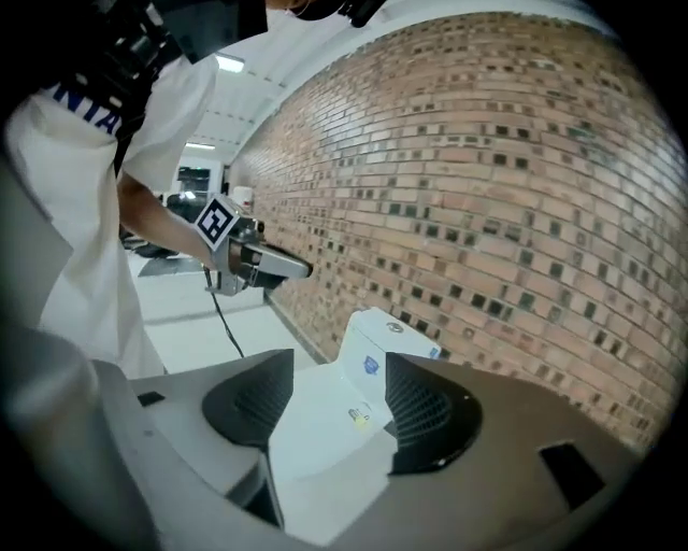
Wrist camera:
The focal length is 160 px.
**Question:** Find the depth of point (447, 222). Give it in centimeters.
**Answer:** It's 50.5 centimeters away.

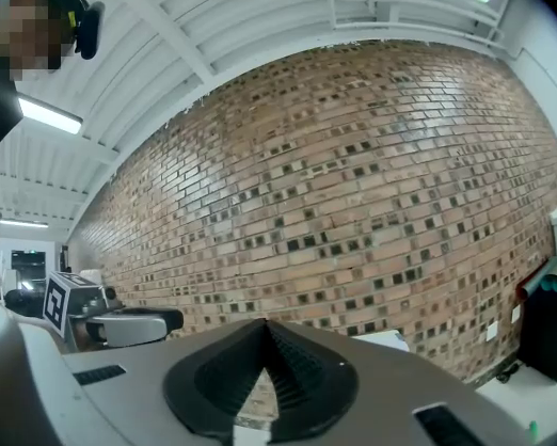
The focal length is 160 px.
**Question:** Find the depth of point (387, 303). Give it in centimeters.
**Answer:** It's 57.0 centimeters away.

